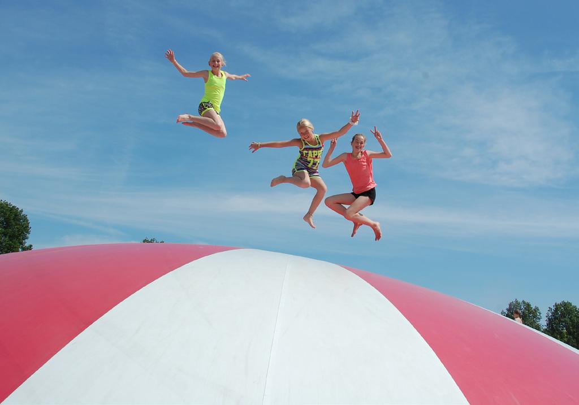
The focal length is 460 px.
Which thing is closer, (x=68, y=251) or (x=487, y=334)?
(x=487, y=334)

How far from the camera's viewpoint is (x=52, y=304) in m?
3.85

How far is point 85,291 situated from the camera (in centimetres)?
407

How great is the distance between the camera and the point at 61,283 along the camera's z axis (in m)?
4.28

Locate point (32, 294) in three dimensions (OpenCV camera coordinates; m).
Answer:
(-2.31, 0.82, 4.11)

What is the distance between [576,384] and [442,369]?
1525 millimetres

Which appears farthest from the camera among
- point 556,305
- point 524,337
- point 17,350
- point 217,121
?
point 556,305

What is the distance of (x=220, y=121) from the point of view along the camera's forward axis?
6887mm

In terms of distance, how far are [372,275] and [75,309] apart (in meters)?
3.60

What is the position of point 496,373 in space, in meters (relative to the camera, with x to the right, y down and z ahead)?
(1.72, 1.42, 3.80)

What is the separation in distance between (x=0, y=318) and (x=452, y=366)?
3658mm

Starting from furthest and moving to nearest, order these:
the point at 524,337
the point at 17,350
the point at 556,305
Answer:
the point at 556,305 > the point at 524,337 > the point at 17,350

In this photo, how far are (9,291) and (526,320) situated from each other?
3961 centimetres

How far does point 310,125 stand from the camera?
6.63 metres

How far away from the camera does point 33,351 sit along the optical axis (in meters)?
3.30

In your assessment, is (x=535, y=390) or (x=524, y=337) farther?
(x=524, y=337)

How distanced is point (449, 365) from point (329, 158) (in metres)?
3.87

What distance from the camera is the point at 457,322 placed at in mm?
4668

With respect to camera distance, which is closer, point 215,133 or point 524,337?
point 524,337

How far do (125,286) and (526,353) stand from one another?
12.6 ft

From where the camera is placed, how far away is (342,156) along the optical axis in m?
7.02

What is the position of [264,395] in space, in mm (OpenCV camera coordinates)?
(-167, 1279, 3031)

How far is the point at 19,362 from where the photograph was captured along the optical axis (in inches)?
126
